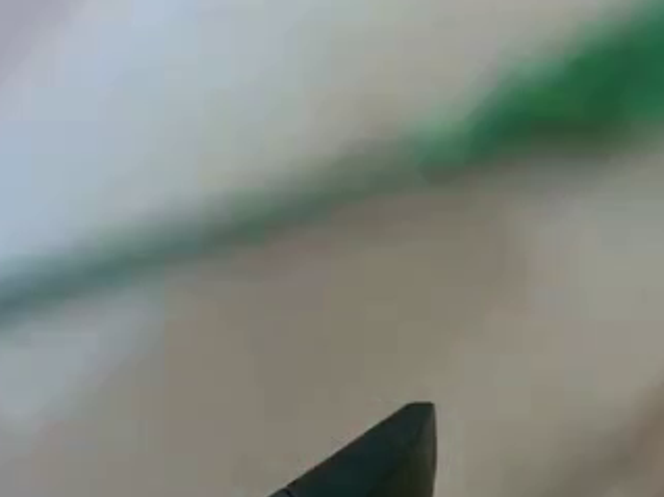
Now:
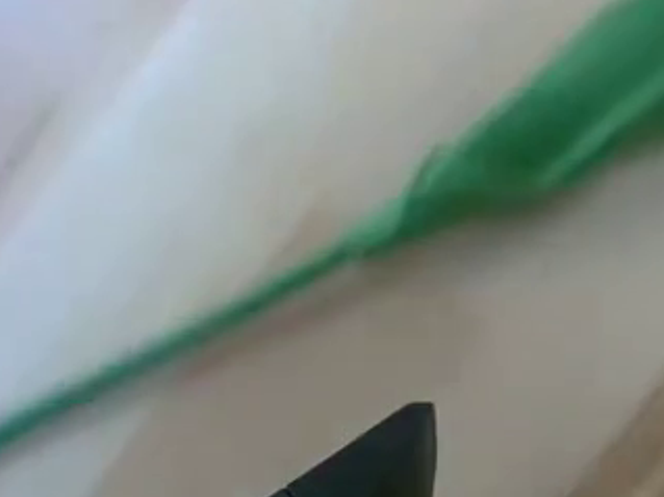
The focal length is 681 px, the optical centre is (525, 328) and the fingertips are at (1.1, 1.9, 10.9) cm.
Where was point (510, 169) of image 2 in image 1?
[590, 100]
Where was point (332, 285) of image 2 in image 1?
[377, 192]
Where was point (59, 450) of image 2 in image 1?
[41, 336]
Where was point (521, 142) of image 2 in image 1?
[609, 71]
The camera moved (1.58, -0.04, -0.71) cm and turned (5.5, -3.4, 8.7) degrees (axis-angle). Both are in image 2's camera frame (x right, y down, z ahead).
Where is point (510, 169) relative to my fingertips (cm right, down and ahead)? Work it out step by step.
In image 1: (590, 100)
Lens distortion: small
Corrected for the turn = (590, 100) rotated by (-5.5, 3.4, -8.7) degrees = (599, 159)
Disparity in x = 599 − 510 = 89 px
Pixels from centre = 599 − 525 = 74 px
Depth = (focal length × move right − pixels from centre × move ahead) ÷ disparity = (681 × 1.58 − 74 × (-0.71)) ÷ 89 = (1075.98 − (-52.54)) ÷ 89 = 1128.52 ÷ 89 = 12.7 cm
Right of the camera = (x − centre x) × depth ÷ focal length = (510 − 525) × 12.7 ÷ 681 = -0.3 cm
Down from the camera = (y − centre y) × depth ÷ focal length = (169 − 328) × 12.7 ÷ 681 = -3.0 cm
From the fingertips = (right, down, depth) − fingertips = (-0.3, -3.0, 12.7) − (1.1, 1.9, 10.9) = (-1.4, -4.9, 1.8) cm
Between the fingers? no
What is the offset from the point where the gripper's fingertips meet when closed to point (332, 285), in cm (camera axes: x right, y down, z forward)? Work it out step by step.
In image 1: (377, 192)
Lens distortion: small
Corrected for the turn = (377, 192) rotated by (-5.5, 3.4, -8.7) degrees = (407, 280)
Disparity in x = 407 − 332 = 75 px
Pixels from centre = 407 − 525 = -118 px
Depth = (focal length × move right − pixels from centre × move ahead) ÷ disparity = (681 × 1.58 − (-118) × (-0.71)) ÷ 75 = (1075.98 − 83.78) ÷ 75 = 992.2 ÷ 75 = 13.2 cm
Right of the camera = (x − centre x) × depth ÷ focal length = (332 − 525) × 13.2 ÷ 681 = -3.7 cm
Down from the camera = (y − centre y) × depth ÷ focal length = (285 − 328) × 13.2 ÷ 681 = -0.8 cm
From the fingertips = (right, down, depth) − fingertips = (-3.7, -0.8, 13.2) − (1.1, 1.9, 10.9) = (-4.8, -2.7, 2.3) cm
Between the fingers? no
